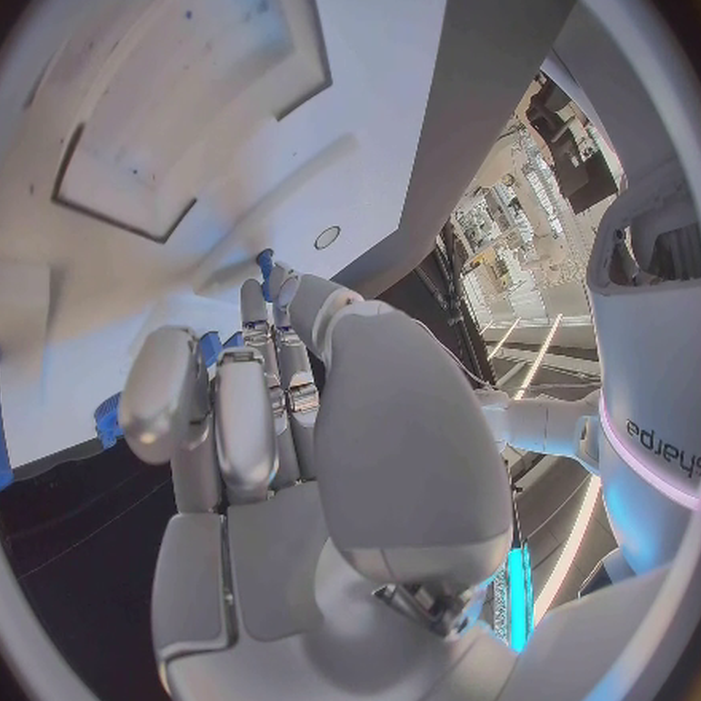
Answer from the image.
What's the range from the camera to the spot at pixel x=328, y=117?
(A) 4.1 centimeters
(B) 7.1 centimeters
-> B
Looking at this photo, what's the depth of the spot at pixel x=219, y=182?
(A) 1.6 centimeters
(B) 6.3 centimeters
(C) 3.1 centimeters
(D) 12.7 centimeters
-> B
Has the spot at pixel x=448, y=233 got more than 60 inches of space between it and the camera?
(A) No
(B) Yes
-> A
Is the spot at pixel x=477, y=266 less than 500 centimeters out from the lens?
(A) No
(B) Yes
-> B
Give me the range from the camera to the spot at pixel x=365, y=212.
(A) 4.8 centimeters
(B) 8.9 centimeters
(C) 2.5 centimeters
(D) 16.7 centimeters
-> D
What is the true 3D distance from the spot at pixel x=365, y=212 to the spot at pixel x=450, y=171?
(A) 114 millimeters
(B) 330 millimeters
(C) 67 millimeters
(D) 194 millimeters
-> A
